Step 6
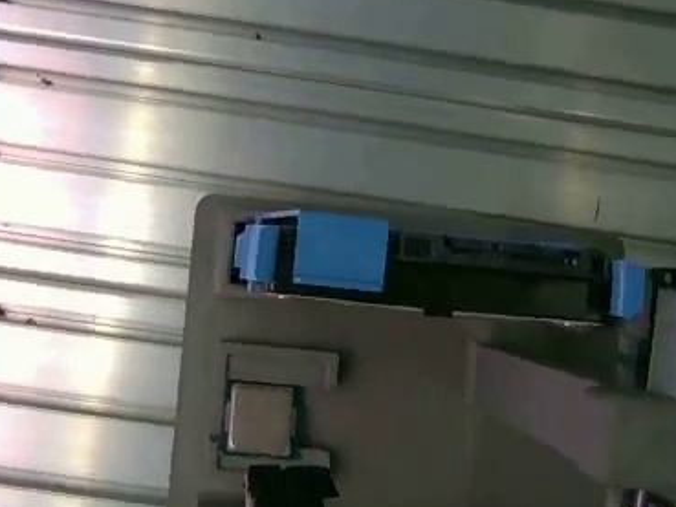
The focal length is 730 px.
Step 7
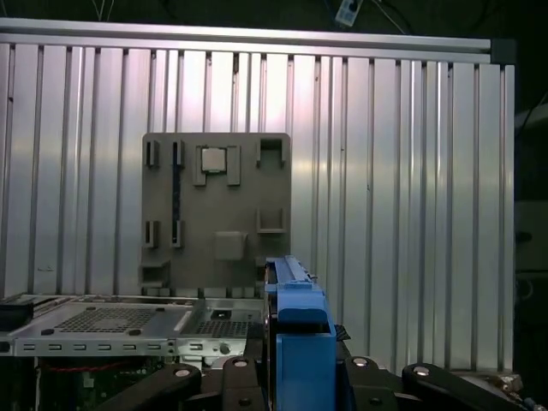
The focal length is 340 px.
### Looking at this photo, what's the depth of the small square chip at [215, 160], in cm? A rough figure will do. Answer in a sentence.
The camera is 47 centimetres from the small square chip at [215, 160].

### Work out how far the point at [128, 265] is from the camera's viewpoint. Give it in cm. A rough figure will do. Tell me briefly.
Around 48 centimetres.

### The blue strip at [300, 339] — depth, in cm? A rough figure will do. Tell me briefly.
Looks like 12 centimetres.

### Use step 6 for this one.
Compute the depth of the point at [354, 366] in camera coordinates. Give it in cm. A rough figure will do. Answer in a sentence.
That's 36 centimetres.

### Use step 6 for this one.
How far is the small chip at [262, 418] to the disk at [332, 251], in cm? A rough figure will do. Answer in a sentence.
It comes to 16 centimetres.

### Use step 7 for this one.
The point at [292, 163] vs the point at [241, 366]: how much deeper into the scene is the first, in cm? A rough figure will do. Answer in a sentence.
It's 38 centimetres deeper.

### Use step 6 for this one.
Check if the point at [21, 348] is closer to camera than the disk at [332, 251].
no

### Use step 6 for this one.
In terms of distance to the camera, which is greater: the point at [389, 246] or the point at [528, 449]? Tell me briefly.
the point at [528, 449]

